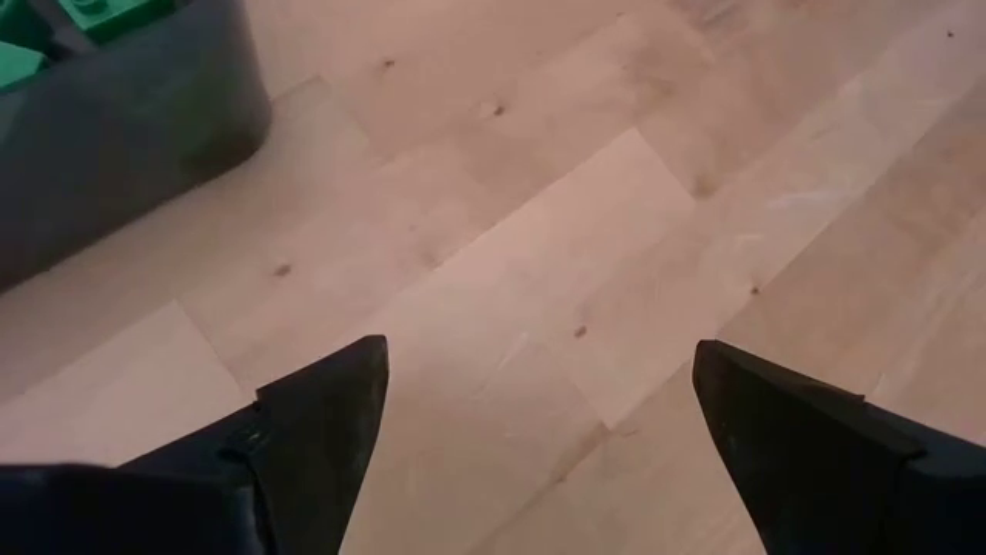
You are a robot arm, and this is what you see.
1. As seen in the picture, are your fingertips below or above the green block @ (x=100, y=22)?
below
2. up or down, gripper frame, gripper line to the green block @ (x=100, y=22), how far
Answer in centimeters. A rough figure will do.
up by 8 centimeters
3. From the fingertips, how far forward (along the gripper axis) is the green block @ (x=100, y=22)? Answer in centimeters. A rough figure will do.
9 centimeters
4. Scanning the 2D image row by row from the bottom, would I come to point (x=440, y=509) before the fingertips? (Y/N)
Y
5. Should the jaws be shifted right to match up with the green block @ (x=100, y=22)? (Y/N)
N
